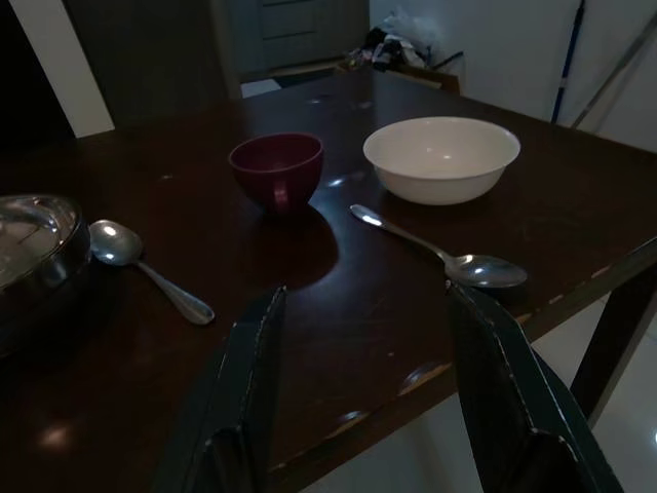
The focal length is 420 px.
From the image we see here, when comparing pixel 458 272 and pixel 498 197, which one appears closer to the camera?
pixel 458 272

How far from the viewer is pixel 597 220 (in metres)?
0.383

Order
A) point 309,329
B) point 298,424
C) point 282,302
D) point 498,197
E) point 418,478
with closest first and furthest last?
point 282,302, point 298,424, point 309,329, point 498,197, point 418,478

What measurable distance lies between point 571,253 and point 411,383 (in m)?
0.190

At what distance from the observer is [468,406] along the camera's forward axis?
9.1 cm

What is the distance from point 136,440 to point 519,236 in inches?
13.17

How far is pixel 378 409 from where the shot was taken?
25.2 cm

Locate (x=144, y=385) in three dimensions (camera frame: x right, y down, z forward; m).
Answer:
(-0.126, 0.095, 0.282)

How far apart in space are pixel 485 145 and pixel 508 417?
0.440 m

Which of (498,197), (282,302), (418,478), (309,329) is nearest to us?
(282,302)

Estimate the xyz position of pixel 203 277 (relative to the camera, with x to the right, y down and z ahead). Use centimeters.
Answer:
(-11.4, 2.9, 37.4)

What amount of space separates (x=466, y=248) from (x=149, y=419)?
0.277 metres

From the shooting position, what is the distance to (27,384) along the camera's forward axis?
0.950 ft

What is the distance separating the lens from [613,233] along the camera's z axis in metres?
0.364

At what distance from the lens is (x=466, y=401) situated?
92mm

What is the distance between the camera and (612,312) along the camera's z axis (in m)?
0.531

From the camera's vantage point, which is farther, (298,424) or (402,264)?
(402,264)

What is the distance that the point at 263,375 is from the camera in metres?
0.079

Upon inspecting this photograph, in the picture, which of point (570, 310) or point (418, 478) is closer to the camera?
point (570, 310)

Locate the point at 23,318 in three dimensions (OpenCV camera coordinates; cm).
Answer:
(-21.0, 5.0, 28.4)

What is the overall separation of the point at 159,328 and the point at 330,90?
0.644 metres

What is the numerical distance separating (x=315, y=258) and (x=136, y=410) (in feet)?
0.604

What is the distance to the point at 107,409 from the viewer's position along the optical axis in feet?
0.883
